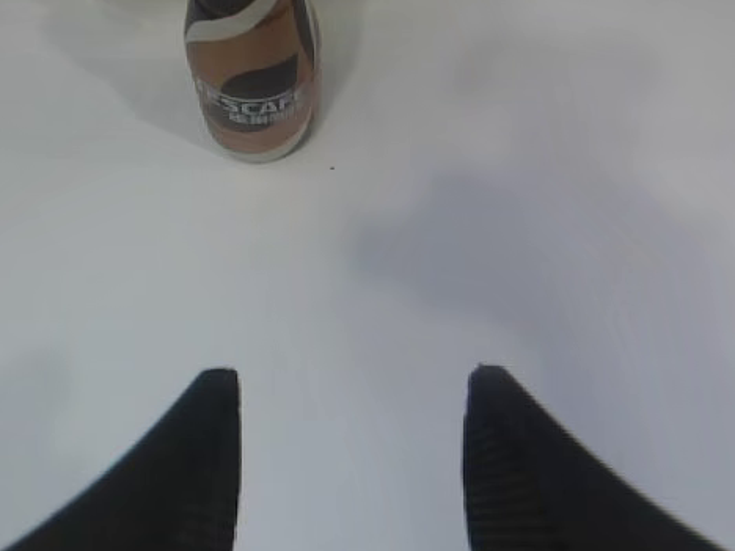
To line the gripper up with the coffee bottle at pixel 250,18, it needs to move 36 mm to the left.
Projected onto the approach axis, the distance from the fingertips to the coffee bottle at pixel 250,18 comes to 190 mm.
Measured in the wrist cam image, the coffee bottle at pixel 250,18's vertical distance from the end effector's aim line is 40 mm up.
